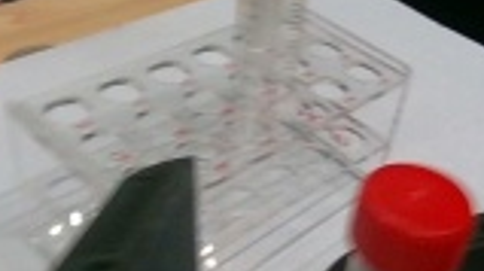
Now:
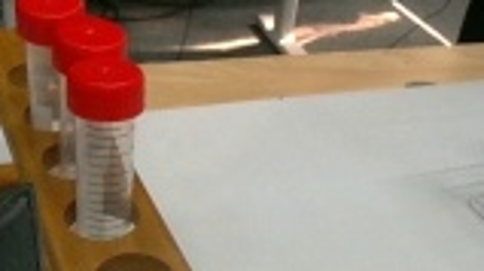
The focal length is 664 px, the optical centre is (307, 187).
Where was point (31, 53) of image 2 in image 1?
out of view
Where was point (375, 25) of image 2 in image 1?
out of view
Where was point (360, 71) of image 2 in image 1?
out of view
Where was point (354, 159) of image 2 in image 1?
out of view
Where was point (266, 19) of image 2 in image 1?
out of view
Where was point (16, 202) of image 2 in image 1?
on the gripper
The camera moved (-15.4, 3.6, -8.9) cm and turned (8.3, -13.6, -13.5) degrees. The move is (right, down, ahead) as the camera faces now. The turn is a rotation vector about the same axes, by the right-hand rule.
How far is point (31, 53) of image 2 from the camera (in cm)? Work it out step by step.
Same point in image 1: out of view, so can't triangulate
Depth ≈ 21.2 cm
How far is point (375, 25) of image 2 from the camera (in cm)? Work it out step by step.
Same point in image 1: out of view, so can't triangulate
Depth ≈ 220.7 cm
